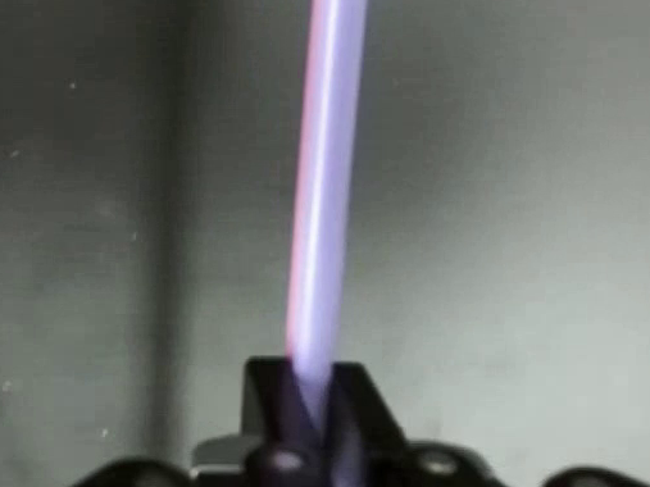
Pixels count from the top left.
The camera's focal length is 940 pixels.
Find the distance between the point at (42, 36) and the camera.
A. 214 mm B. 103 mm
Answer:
A
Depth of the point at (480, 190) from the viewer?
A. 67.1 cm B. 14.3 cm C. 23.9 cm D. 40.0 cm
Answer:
C
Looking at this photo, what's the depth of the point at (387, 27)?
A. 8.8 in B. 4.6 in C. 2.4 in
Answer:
A
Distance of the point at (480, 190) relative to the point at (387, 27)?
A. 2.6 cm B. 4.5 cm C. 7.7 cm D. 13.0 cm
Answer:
B
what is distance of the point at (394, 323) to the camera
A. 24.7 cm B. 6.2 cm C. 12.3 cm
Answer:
A
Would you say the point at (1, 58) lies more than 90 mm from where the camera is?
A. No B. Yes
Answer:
B
